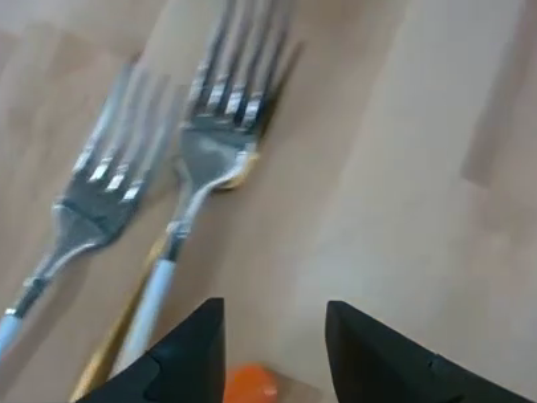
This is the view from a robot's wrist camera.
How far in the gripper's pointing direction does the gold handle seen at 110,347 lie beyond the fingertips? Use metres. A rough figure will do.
About 0.03 m.
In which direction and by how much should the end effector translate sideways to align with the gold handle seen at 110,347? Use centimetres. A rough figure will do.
Left: 5 cm.
